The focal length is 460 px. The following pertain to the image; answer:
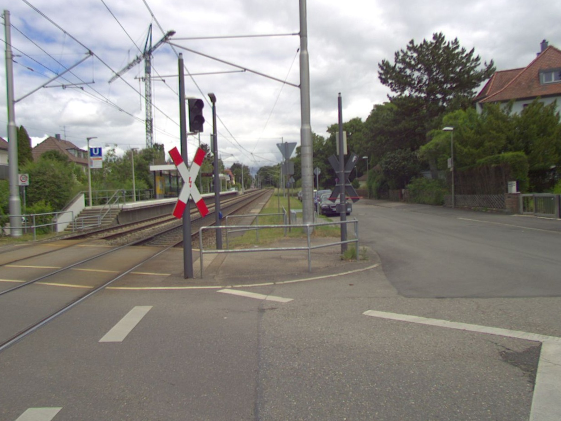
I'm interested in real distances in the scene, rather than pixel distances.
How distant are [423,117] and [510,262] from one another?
123ft

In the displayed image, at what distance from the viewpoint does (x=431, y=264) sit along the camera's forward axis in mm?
9900

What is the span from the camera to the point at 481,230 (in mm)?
17494

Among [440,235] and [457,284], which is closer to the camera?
[457,284]

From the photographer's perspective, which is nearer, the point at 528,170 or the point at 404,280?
the point at 404,280

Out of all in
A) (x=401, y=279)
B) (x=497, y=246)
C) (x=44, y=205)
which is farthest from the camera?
(x=44, y=205)

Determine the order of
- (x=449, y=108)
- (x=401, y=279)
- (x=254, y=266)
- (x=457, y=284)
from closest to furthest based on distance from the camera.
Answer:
(x=457, y=284) → (x=401, y=279) → (x=254, y=266) → (x=449, y=108)

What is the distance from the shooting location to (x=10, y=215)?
17536 mm

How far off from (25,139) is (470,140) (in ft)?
122

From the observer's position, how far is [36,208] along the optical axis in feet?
63.3

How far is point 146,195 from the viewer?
39091 millimetres

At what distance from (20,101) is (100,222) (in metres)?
7.50

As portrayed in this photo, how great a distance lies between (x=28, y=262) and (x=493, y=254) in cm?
1118

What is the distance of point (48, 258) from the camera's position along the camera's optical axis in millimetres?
11411

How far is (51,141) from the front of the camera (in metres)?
65.9

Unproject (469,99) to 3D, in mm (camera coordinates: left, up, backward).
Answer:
(-16389, 9445, -41140)

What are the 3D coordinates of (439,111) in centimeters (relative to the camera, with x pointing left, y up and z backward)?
(-1456, 890, -4318)

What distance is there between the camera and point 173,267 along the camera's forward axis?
9751 millimetres

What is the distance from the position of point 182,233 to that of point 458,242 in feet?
38.6

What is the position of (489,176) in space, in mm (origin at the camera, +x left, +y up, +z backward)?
(-11304, 1810, -25782)

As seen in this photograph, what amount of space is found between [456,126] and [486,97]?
23.5 ft

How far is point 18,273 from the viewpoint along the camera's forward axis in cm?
911

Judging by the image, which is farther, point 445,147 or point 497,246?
point 445,147
